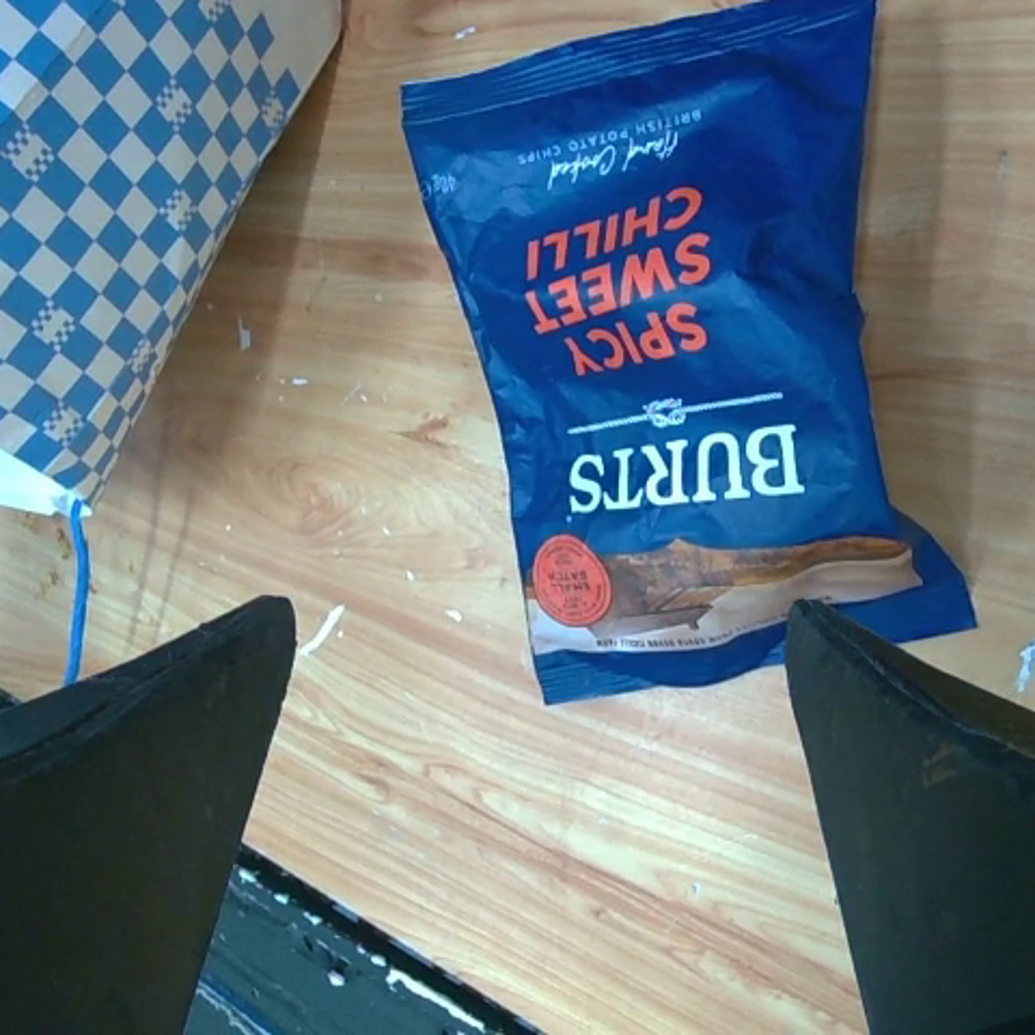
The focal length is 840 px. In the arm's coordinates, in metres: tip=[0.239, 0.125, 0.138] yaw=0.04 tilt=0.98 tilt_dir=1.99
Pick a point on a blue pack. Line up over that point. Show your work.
Blue pack: at (643, 192)
Going straight down, the gripper lands at: (717, 587)
Gap right in the image ≈ -0.014 m
Gap up in the image ≈ 0.107 m
Image right, in the arm's axes = (cos(yaw), sin(yaw)) = (cos(0.04), sin(0.04)) = (0.999, 0.040)
Image up, in the arm's axes = (-sin(yaw), cos(yaw)) = (-0.040, 0.999)
Move = gap right × image right + gap up × image up = -0.014 × (0.999, 0.040) + 0.107 × (-0.040, 0.999) = (-0.018, 0.106) m
New position = tip + move = (0.239, 0.125) + (-0.018, 0.106) = (0.221, 0.231) m
Length of the move = √((-0.018)² + 0.106²) = 0.108 m
Lined up before moving (within 0.02 m)? 0.108 ≥ 0.02, so no
